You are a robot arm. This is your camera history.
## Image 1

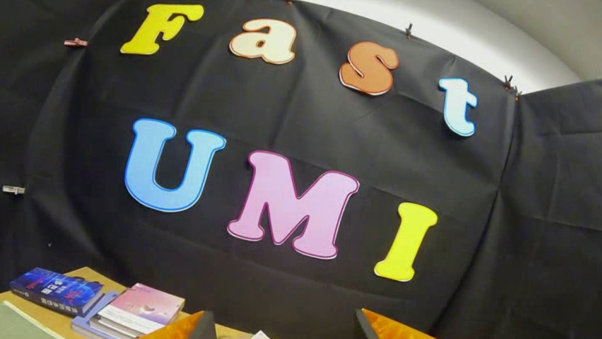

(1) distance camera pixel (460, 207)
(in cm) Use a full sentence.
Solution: Relative to the camera, pixel (460, 207) sits at a depth of 93.5 cm.
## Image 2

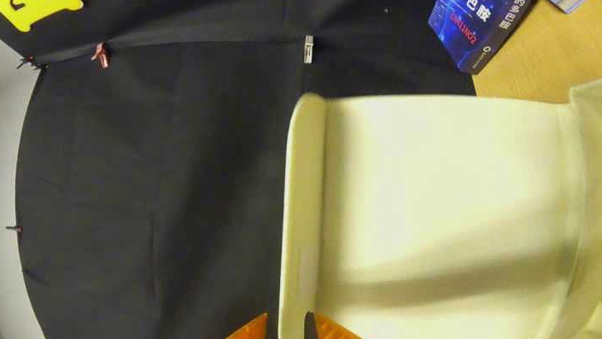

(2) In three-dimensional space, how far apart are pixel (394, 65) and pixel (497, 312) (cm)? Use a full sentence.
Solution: Pixel (394, 65) and pixel (497, 312) sit about 89.6 cm from each other.
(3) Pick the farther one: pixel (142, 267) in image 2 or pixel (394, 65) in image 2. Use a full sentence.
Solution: As for pixel (142, 267) in image 2 and pixel (394, 65) in image 2, the farther away is pixel (394, 65) in image 2.
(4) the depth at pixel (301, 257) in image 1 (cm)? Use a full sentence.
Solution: The range from the camera to pixel (301, 257) in image 1 is 85.3 cm.
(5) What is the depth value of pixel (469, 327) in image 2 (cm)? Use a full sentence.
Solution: In camera coordinates, pixel (469, 327) in image 2 has a depth of 12.5 cm.
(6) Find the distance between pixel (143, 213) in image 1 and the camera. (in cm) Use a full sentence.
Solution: The range from the camera to pixel (143, 213) in image 1 is 84.0 cm.
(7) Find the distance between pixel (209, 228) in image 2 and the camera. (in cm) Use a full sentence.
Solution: Pixel (209, 228) in image 2 has a depth from the camera of 75.8 cm.
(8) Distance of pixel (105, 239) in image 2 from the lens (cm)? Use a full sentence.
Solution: The photo places pixel (105, 239) in image 2 at a depth of 72.1 cm.
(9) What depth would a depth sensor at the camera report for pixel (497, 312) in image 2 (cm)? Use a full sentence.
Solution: The estimated depth of pixel (497, 312) in image 2 from the camera is 12.1 cm.
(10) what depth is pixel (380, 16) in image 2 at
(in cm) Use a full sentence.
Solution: The distance between the camera and pixel (380, 16) in image 2 comes out to 76.0 cm.
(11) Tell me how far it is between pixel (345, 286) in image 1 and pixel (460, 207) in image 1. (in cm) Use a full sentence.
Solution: The distance from pixel (345, 286) in image 1 to pixel (460, 207) in image 1 is 55.0 cm.
